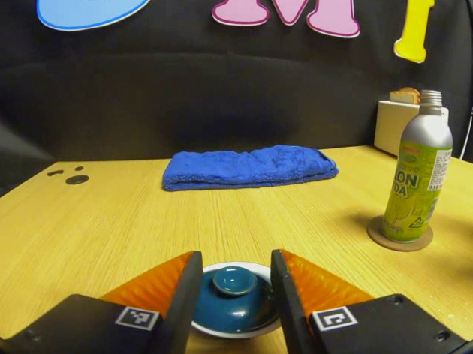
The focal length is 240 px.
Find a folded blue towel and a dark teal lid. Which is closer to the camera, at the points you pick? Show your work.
Folded blue towel: pixel (249, 165), depth ≈ 45.3 cm
Dark teal lid: pixel (235, 302), depth ≈ 10.5 cm
Comparison: 10.5 < 45.3
Closer: dark teal lid
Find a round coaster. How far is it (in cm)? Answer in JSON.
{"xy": [403, 246], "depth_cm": 19.9}
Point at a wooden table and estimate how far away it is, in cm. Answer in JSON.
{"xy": [109, 223], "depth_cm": 26.8}
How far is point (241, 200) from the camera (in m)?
0.350
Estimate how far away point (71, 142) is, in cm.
48.7
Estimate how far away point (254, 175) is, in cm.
40.0
